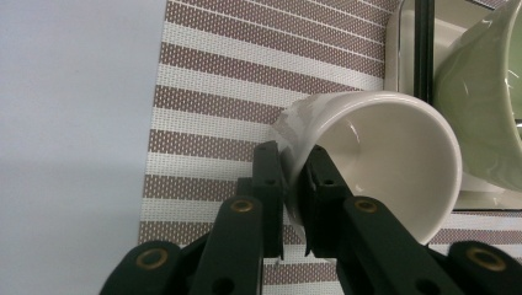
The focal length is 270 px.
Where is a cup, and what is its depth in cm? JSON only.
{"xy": [477, 95], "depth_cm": 13.6}
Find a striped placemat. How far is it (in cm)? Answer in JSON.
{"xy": [256, 53], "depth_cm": 15.4}
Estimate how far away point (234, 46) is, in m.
0.150
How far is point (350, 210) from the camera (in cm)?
7.0
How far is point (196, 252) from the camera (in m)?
0.068
